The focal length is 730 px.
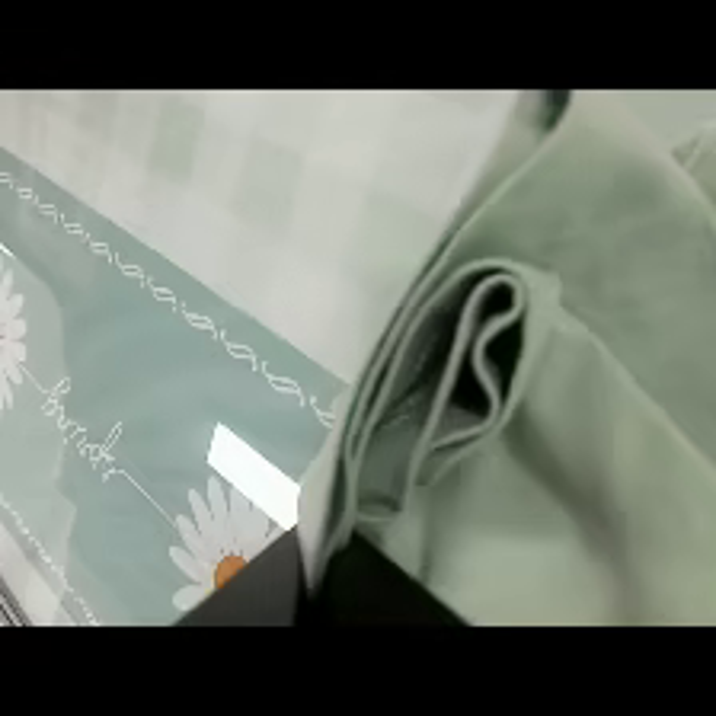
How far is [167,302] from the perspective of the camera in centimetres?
43.9

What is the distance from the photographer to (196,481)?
42.7 centimetres

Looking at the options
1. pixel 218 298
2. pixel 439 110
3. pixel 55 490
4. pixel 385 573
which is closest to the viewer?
pixel 385 573

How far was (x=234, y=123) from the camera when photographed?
0.385 m

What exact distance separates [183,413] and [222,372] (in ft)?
0.151

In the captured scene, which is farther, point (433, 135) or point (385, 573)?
point (433, 135)

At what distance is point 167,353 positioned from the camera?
442 millimetres

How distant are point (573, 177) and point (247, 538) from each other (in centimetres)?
24.6

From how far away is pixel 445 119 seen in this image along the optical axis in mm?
290

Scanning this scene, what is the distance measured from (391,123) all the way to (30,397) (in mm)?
401

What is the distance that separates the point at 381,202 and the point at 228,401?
143 mm

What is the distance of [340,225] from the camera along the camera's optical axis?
0.335 m

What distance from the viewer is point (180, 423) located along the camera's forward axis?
17.17 inches

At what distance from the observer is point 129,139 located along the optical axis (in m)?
0.461

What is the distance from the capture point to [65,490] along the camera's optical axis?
0.552 meters

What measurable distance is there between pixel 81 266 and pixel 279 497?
0.248 metres

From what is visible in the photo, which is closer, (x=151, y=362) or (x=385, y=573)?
(x=385, y=573)

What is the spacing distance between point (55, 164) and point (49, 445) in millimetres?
211

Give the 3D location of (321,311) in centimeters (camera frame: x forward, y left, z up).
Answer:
(34.6, -0.5, 4.1)

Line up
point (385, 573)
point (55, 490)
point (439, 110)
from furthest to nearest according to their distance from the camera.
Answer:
1. point (55, 490)
2. point (439, 110)
3. point (385, 573)

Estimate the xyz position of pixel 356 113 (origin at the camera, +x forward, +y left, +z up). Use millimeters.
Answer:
(324, -20, 126)

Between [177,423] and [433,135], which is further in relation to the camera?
[177,423]

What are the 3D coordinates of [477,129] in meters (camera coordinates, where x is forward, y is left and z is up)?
(0.279, -0.063, 0.102)
